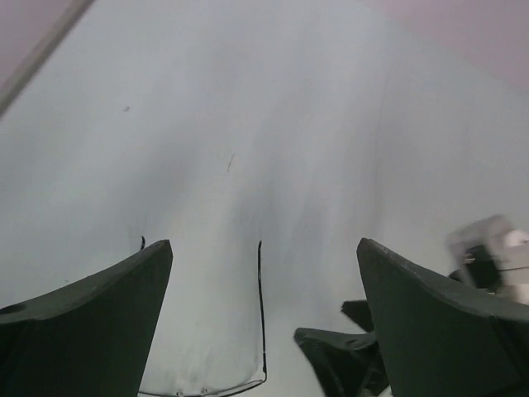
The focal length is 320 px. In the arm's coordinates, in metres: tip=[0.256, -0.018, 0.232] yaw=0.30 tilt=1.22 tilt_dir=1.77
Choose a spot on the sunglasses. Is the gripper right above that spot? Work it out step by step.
Sunglasses: pixel (261, 307)
Spot straight below the gripper: (210, 280)
Error right in the image ~ 0.058 m
Error up in the image ~ -0.028 m
Image right, in the arm's axes = (cos(yaw), sin(yaw)) = (cos(0.30), sin(0.30)) = (0.955, 0.296)
Image up, in the arm's axes = (-sin(yaw), cos(yaw)) = (-0.296, 0.955)
Move = error right * image right + error up * image up = 0.058 * (0.955, 0.296) + (-0.028) * (-0.296, 0.955) = (0.064, -0.010) m
Target = tip + move = (0.256, -0.018) + (0.064, -0.010) = (0.320, -0.028) m
Length of the move = sqrt(0.064**2 + (-0.010)**2) = 0.065 m
Lined up (within 0.02 m)? 0.065 >= 0.02, so no
